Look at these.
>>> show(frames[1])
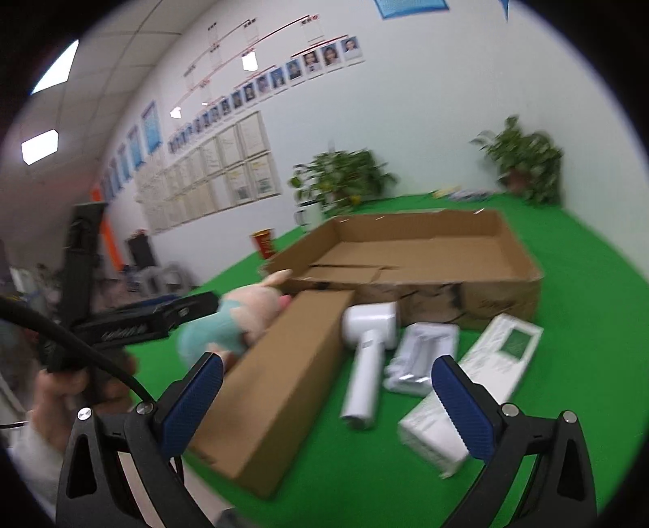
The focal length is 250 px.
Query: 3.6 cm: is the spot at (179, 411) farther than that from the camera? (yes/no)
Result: Yes.
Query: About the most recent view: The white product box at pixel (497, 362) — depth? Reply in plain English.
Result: The white product box at pixel (497, 362) lies at roughly 18.7 cm from the camera.
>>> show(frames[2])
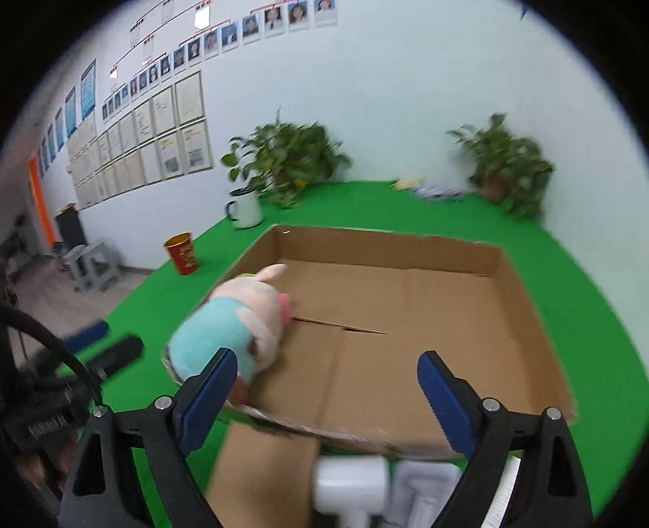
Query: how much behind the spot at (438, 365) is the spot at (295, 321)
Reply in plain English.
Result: Relative to the spot at (438, 365), the spot at (295, 321) is further back by 27.0 cm.
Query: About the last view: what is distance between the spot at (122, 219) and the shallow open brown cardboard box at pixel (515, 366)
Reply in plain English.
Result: The direct distance between the spot at (122, 219) and the shallow open brown cardboard box at pixel (515, 366) works out to 263.4 cm.
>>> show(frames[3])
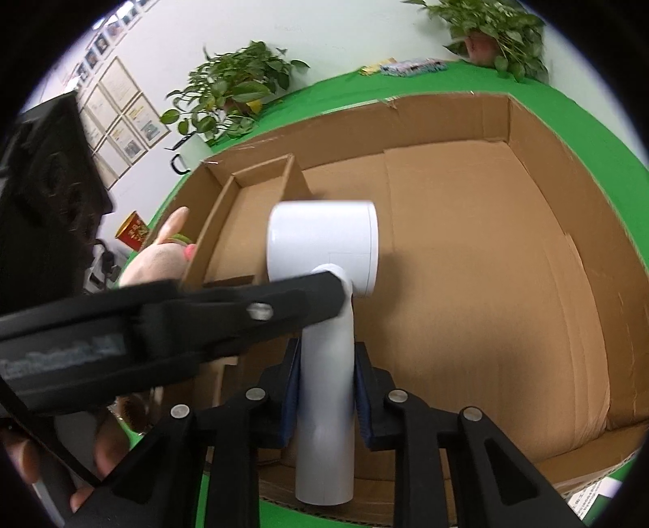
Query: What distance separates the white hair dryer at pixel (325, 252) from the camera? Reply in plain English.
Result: The photo places the white hair dryer at pixel (325, 252) at a depth of 12.2 cm.
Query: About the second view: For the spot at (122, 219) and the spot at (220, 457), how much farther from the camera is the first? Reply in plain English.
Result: The additional distance from the camera to the spot at (122, 219), beyond the spot at (220, 457), is 149.3 cm.
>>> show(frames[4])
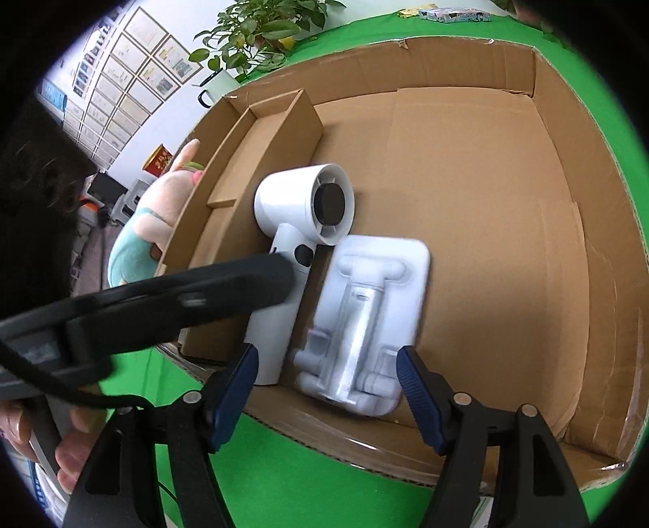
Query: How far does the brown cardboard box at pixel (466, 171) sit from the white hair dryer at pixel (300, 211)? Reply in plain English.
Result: Measured in 3D, the distance from the white hair dryer at pixel (300, 211) to the brown cardboard box at pixel (466, 171) is 13.7 cm.
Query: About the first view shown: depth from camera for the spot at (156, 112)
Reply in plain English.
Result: Seen from the camera, the spot at (156, 112) lies at a depth of 173.2 cm.
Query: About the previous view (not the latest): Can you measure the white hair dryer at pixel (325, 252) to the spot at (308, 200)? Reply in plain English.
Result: Measured in 3D, the distance from the white hair dryer at pixel (325, 252) to the spot at (308, 200) is 14.4 cm.
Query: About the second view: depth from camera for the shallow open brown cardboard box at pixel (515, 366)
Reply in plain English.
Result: The estimated depth of the shallow open brown cardboard box at pixel (515, 366) from the camera is 24.8 cm.
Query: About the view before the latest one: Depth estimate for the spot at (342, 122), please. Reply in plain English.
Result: The spot at (342, 122) is at a depth of 26.3 cm.
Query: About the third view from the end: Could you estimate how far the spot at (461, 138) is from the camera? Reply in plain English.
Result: The camera is separated from the spot at (461, 138) by 84.5 cm.
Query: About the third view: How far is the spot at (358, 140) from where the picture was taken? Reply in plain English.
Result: The distance between the lens and the spot at (358, 140) is 28.0 cm.
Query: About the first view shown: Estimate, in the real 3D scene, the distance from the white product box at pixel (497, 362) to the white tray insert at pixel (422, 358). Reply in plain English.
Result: The distance of the white product box at pixel (497, 362) from the white tray insert at pixel (422, 358) is about 8.3 cm.
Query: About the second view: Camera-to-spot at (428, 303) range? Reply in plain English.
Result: The camera is separated from the spot at (428, 303) by 37.3 cm.
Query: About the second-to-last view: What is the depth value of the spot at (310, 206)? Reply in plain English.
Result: Relative to the camera, the spot at (310, 206) sits at a depth of 13.0 cm.
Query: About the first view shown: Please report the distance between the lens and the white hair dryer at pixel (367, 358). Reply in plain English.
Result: Seen from the camera, the white hair dryer at pixel (367, 358) lies at a depth of 24.6 cm.
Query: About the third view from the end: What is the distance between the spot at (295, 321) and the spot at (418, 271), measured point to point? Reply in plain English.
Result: Straight-line distance, the spot at (295, 321) to the spot at (418, 271): 24.4 cm.
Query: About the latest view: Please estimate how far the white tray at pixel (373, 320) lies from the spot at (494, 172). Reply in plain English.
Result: In the real scene, the white tray at pixel (373, 320) and the spot at (494, 172) are separated by 15.3 cm, point to point.
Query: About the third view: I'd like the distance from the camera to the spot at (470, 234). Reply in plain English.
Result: The range from the camera to the spot at (470, 234) is 18.1 cm.
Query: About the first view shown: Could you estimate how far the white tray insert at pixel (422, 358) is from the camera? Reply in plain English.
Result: Looking through the camera, the white tray insert at pixel (422, 358) is about 24.4 cm away.
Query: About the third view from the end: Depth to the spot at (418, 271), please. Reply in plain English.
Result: Measured from the camera, the spot at (418, 271) is 44.5 cm away.
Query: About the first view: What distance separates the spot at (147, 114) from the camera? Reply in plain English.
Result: From the lens, the spot at (147, 114) is about 180.0 cm away.
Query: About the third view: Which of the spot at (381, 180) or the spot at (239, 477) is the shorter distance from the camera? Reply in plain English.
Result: Looking at the spot at (381, 180) and the spot at (239, 477), the camera sits closer to the spot at (239, 477).
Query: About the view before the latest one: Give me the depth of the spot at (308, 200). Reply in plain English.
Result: Relative to the camera, the spot at (308, 200) sits at a depth of 24.7 cm.
